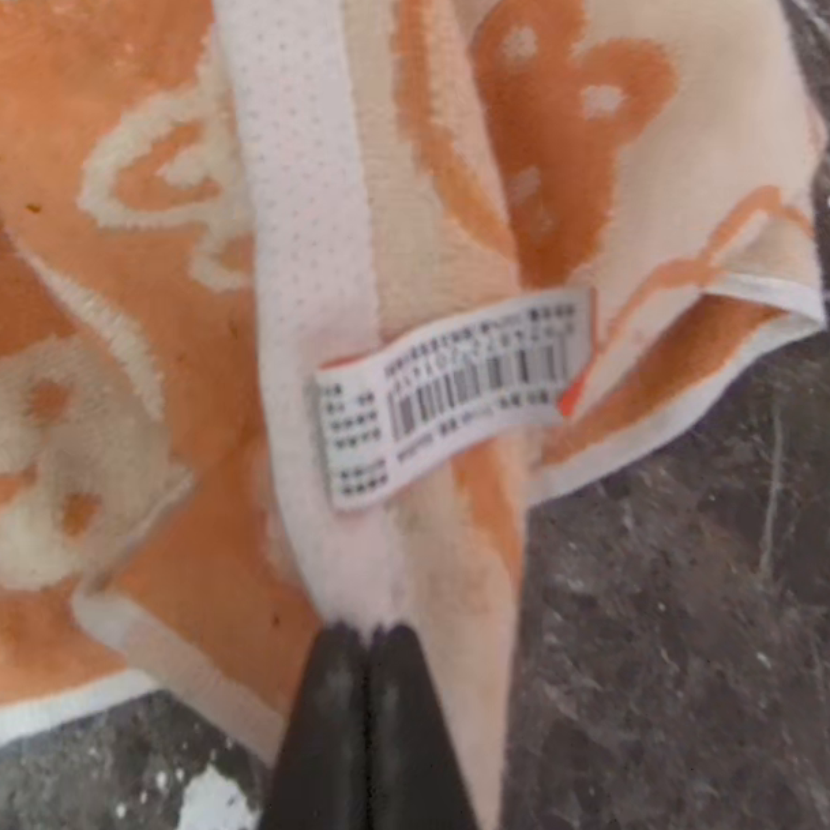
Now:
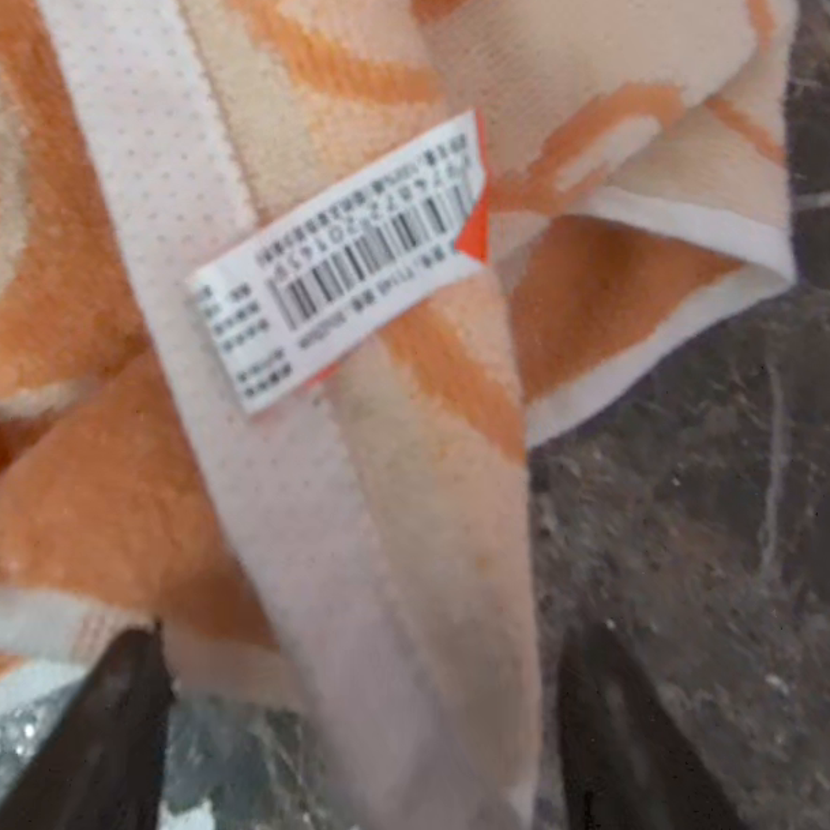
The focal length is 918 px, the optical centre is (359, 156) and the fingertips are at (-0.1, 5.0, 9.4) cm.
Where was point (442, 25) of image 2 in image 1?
[635, 138]
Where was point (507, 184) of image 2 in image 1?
[678, 267]
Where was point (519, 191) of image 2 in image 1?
[689, 271]
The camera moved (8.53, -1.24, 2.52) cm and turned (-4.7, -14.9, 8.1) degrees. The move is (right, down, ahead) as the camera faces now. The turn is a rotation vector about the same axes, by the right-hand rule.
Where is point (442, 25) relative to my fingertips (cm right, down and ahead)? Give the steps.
Same point in image 1: (635, 138)
Lens distortion: small
Without the rotation = (635, 138) rotated by (4.7, 14.9, -8.1) degrees = (915, -7)
Shift in x = 915 - 442 = 473 px
Pixels from centre = 915 - 359 = 556 px
Depth = (focal length · move right - pixels from centre · move ahead) / shift = (918 · 8.53 - 556 · 2.52) / 473 = (7830.54 - 1401.12) / 473 = 6429.42 / 473 = 13.6 cm
Right of the camera = (x - centre x) · depth / focal length = (442 - 359) · 13.6 / 918 = 1.2 cm
Down from the camera = (y - centre y) · depth / focal length = (25 - 156) · 13.6 / 918 = -1.9 cm
Offset = (right, down, depth) - fingertips = (1.2, -1.9, 13.6) - (-0.1, 5.0, 9.4) = (1.3, -6.9, 4.2) cm
If I closed now, would that point be between the fingertips? no
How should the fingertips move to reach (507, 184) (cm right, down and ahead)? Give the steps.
Same point in image 1: (678, 267)
Lens distortion: small
Without the rotation = (678, 267) rotated by (4.7, 14.9, -8.1) degrees = (986, 131)
Shift in x = 986 - 507 = 479 px
Pixels from centre = 986 - 359 = 627 px
Depth = (focal length · move right - pixels from centre · move ahead) / shift = (918 · 8.53 - 627 · 2.52) / 479 = (7830.54 - 1580.04) / 479 = 6250.5 / 479 = 13.0 cm
Right of the camera = (x - centre x) · depth / focal length = (507 - 359) · 13.0 / 918 = 2.1 cm
Down from the camera = (y - centre y) · depth / focal length = (184 - 156) · 13.0 / 918 = 0.4 cm
Offset = (right, down, depth) - fingertips = (2.1, 0.4, 13.0) - (-0.1, 5.0, 9.4) = (2.2, -4.6, 3.6) cm
If I closed now, would that point be between the fingertips? no
